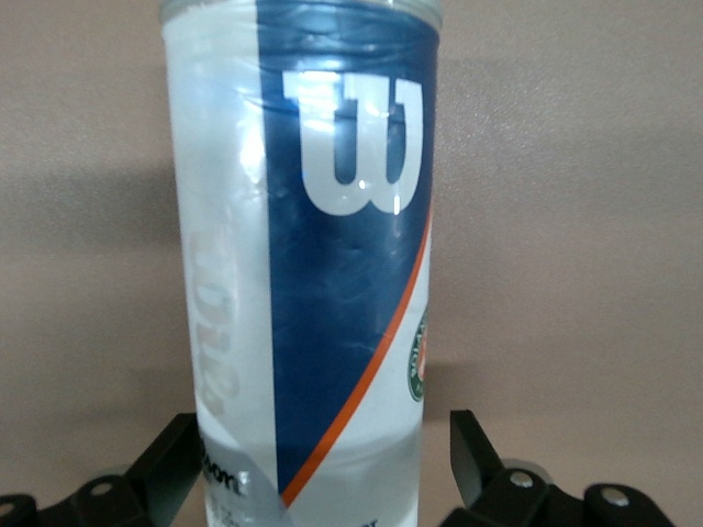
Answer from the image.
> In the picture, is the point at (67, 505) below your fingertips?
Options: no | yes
yes
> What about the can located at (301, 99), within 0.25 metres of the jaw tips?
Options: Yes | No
Yes
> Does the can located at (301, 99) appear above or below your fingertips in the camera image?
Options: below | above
above
